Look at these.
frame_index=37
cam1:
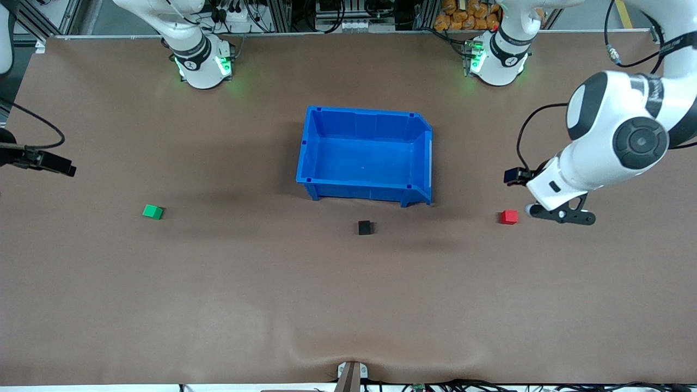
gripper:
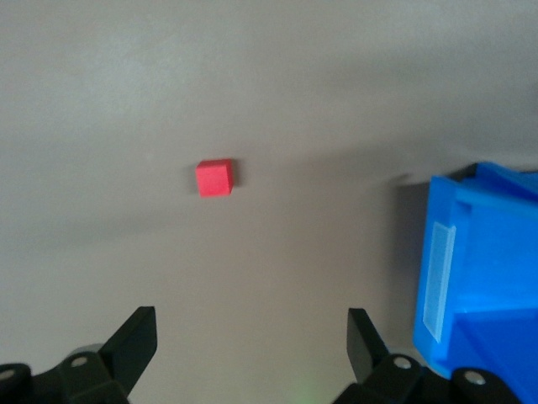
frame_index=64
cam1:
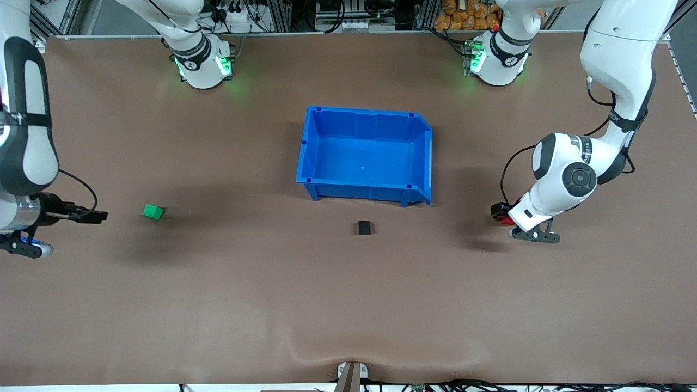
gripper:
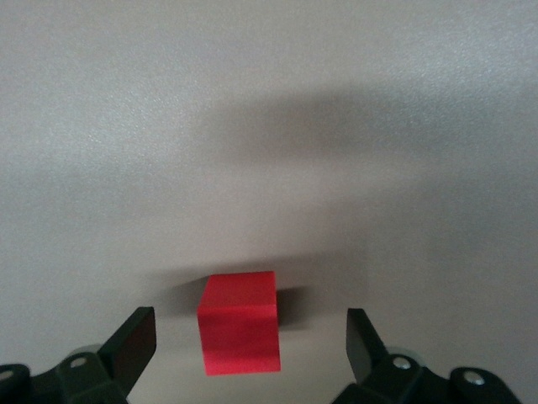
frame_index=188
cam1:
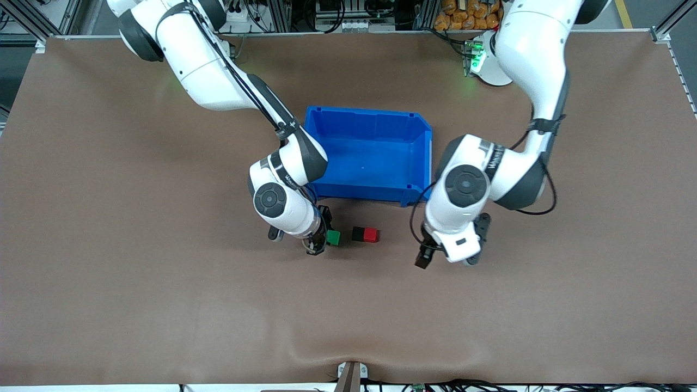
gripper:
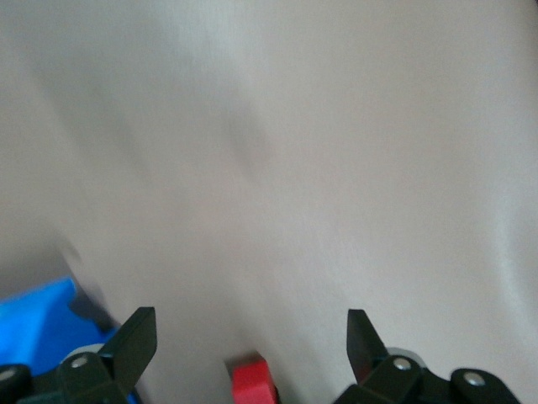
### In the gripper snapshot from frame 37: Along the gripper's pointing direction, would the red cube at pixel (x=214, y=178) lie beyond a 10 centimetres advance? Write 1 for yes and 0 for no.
1

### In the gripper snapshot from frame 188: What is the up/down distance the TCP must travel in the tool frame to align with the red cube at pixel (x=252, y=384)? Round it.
12 centimetres down

